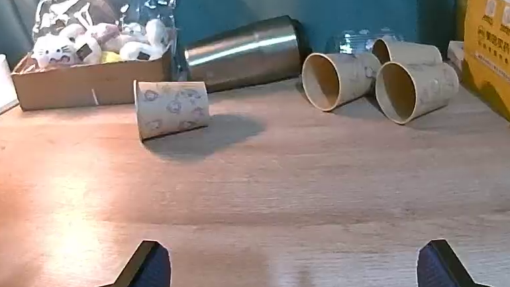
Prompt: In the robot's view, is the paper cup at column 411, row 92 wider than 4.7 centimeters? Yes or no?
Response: Yes.

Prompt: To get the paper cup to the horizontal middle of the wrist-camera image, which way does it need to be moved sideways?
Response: Left.

